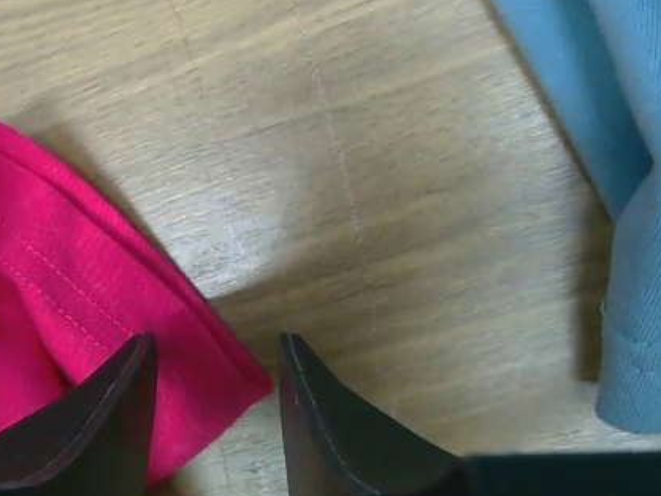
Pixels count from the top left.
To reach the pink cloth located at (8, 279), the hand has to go left.
